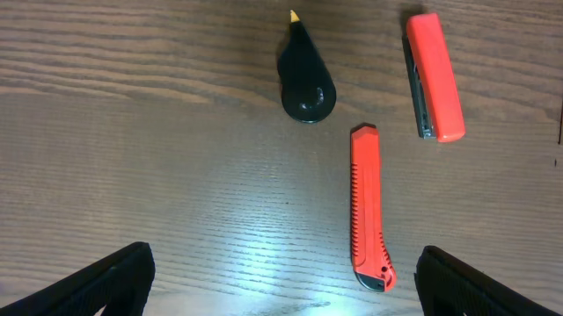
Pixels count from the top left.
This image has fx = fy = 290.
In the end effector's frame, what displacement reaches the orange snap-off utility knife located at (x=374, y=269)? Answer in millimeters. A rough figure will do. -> right: 81 millimeters, then down: 128 millimeters, then forward: 113 millimeters
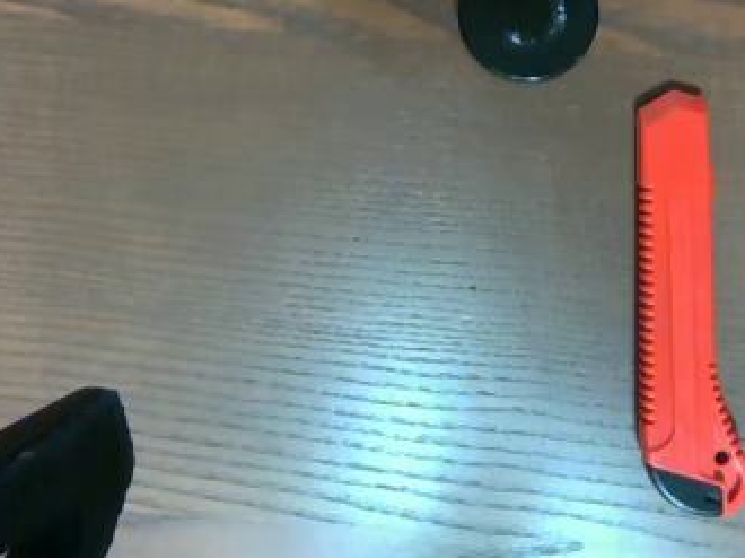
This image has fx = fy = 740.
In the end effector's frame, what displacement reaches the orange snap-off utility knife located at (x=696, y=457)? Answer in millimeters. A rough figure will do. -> right: 81 millimeters, then down: 128 millimeters, then forward: 113 millimeters
